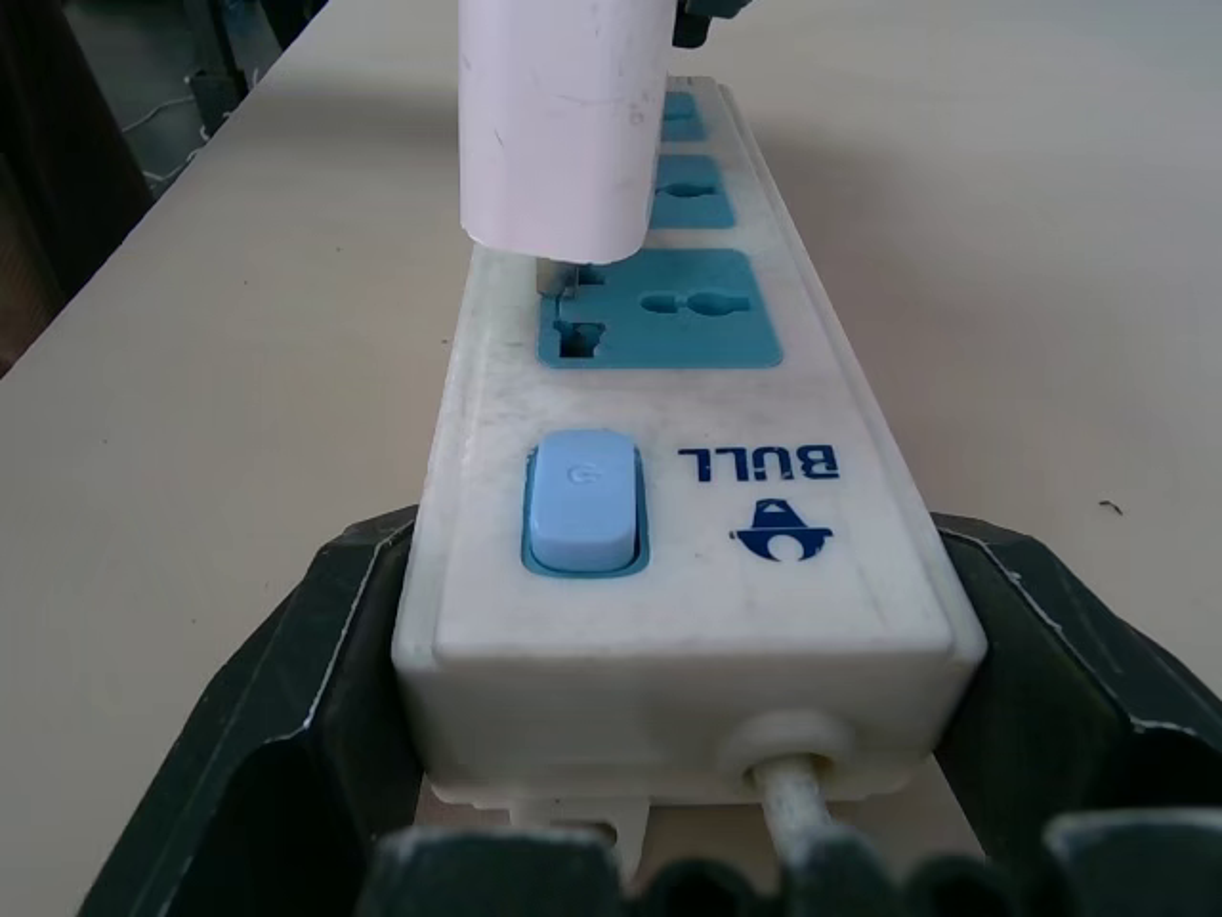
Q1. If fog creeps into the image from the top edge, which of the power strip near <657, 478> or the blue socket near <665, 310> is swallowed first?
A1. the blue socket

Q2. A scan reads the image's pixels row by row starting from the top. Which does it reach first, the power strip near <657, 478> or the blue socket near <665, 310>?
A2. the blue socket

